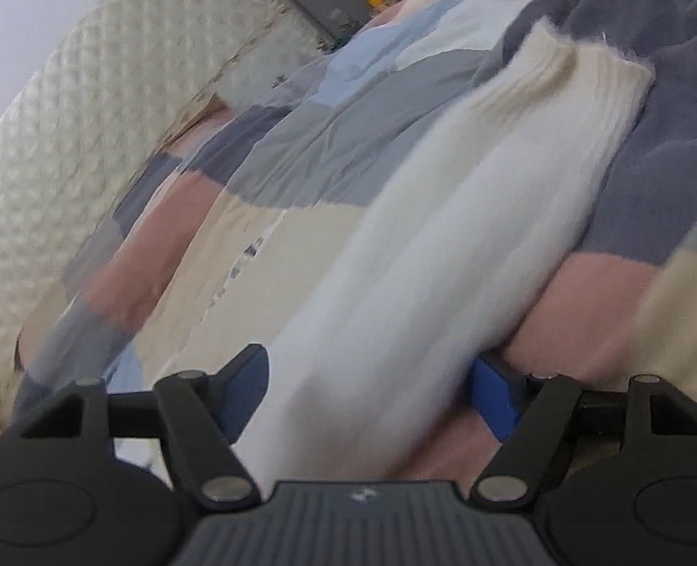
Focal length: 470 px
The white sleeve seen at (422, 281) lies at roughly 15.3 cm from the camera.
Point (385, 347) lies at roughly 15.1 cm from the camera.
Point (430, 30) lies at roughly 40.4 cm from the camera.
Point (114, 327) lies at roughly 58.8 cm from the camera.
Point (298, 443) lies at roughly 15.4 cm from the camera.
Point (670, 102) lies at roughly 11.6 cm from the camera.
